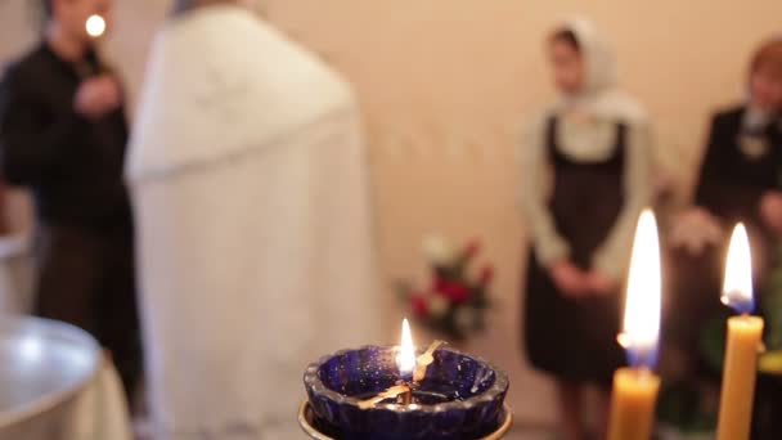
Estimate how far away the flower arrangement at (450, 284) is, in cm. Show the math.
Endpoints: (447, 241), (447, 340)
Actual size ≈ 30.6 cm
Size in the image = 340 - 241 = 99 px
Focal length ≈ 840 px
Depth = focal length · actual size / size in the image = 840 · 30.6 / 99 = 259.6 cm
